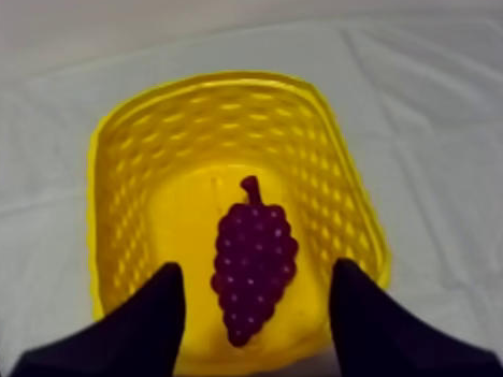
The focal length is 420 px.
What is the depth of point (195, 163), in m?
0.387
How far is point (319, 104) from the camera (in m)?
0.321
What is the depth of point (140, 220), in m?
0.343
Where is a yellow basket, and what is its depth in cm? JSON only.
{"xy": [226, 126], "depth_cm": 36.7}
